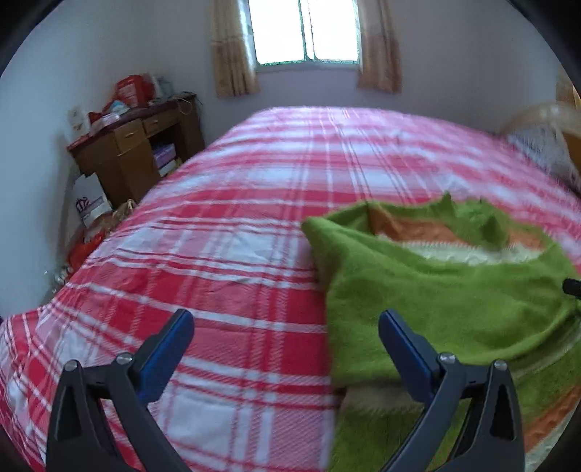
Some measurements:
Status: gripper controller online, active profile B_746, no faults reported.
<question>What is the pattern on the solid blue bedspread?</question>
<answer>It is red and white plaid, not solid blue.</answer>
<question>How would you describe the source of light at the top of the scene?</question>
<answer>Bright daylight through a window.</answer>
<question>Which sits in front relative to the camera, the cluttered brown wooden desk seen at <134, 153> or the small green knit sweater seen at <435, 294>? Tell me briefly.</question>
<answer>It's the small green knit sweater.</answer>
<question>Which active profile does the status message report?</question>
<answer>The status message reports the active profile as B_746.</answer>
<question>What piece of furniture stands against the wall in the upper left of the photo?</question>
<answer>It is a brown wooden desk with items on top of it.</answer>
